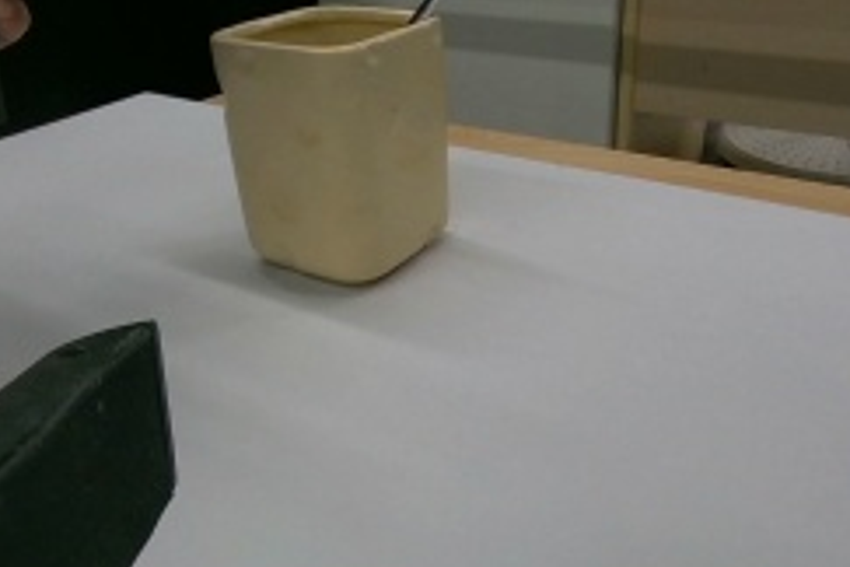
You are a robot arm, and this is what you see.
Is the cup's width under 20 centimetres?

Yes.

